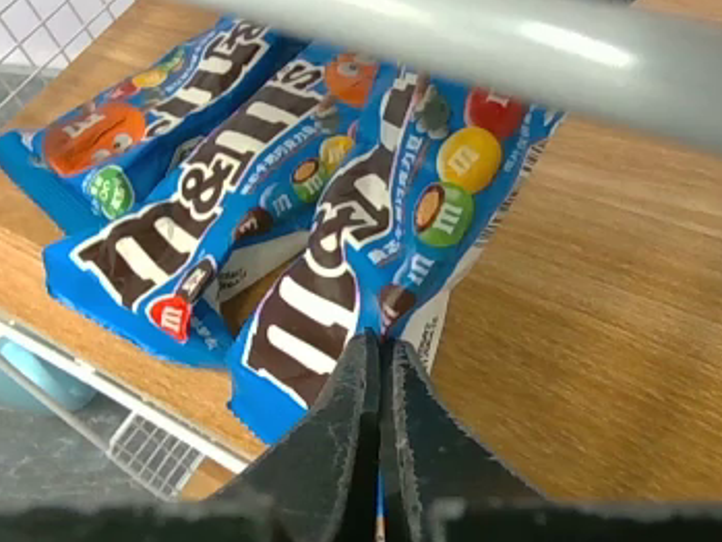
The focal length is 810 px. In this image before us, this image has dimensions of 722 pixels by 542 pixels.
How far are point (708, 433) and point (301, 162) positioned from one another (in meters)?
0.112

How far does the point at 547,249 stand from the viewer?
203mm

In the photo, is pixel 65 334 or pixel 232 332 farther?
pixel 65 334

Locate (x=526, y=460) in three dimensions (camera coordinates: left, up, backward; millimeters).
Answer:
(-36, -41, -173)

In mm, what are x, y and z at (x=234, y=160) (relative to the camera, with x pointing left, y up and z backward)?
(32, 28, -207)

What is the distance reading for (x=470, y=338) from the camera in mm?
194

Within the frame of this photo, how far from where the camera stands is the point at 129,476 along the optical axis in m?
0.490

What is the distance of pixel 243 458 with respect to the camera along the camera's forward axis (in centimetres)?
20.2

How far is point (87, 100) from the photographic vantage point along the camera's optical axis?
11.39 inches

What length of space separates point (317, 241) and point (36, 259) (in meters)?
0.128

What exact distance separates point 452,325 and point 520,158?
0.069m

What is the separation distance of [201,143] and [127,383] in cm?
6.7

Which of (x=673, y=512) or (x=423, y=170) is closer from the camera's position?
(x=673, y=512)

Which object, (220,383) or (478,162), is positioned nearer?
(478,162)

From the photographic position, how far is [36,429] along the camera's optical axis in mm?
527

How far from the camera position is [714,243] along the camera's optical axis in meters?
0.191

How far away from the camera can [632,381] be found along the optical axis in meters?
0.177

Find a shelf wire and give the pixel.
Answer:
[563, 61]
